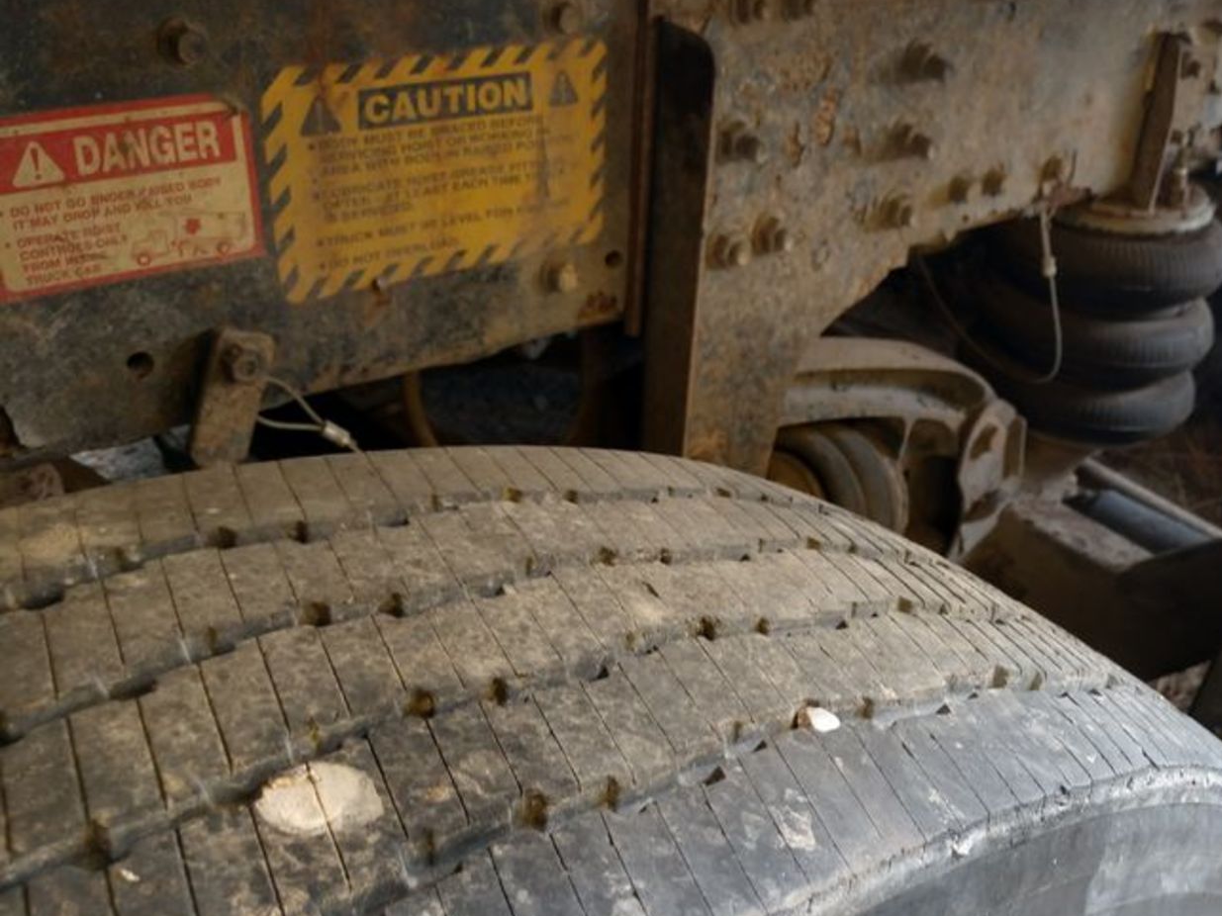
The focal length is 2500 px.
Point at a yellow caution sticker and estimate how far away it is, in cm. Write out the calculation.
Location: (433, 161)
Edges: (266, 203), (605, 123)
Size in the image = √((605 − 266)² + (203 − 123)²) = 348 px
True size ≈ 23.6 cm
Distance from the camera = focal length × true size / size in the image = 2500 × 23.6 / 348 = 169.5 cm
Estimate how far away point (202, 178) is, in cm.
160.0
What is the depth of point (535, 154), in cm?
174.6
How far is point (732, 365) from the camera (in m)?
1.928
